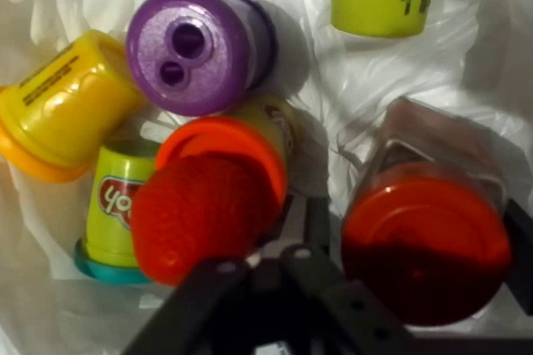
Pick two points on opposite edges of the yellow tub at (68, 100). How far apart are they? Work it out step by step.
Real size ≈ 4.1 cm
Edges: (40, 69), (95, 156)
Apparent size = sqrt((95 - 40)^2 + (156 - 69)^2) = 103 px
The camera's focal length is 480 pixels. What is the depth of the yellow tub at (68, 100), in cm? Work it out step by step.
Distance = focal length * real size / apparent size = 480 * 4.1 / 103 = 19.1 cm
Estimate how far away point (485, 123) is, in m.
0.217
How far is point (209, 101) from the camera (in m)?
0.169
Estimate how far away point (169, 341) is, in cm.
9.1
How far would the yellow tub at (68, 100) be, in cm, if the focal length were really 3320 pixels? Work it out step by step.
Distance = focal length * real size / apparent size = 3320 * 4.1 / 103 = 132.2 cm
